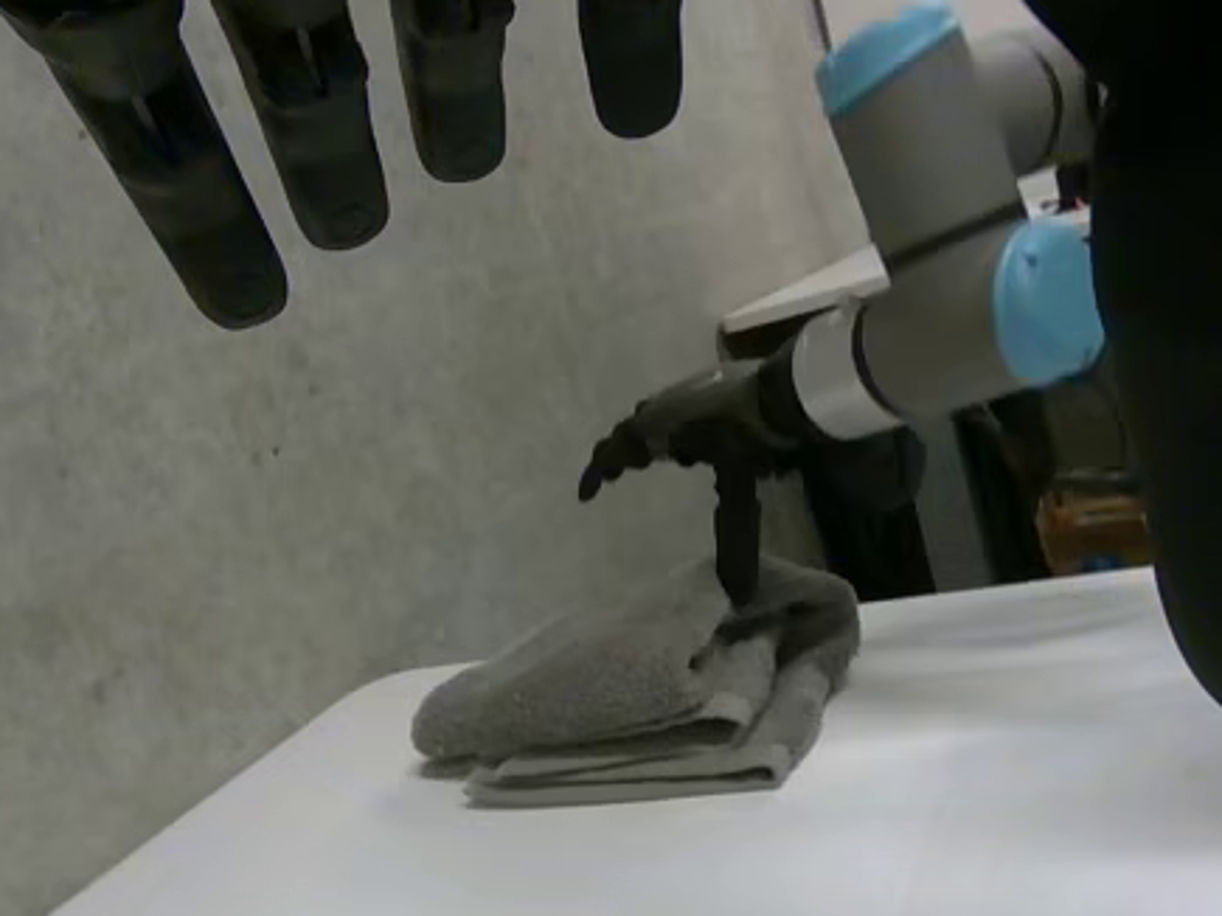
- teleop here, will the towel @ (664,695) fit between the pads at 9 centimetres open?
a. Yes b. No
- b. No
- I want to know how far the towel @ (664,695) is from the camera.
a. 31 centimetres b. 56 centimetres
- b. 56 centimetres
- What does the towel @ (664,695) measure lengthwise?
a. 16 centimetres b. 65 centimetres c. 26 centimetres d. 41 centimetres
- c. 26 centimetres
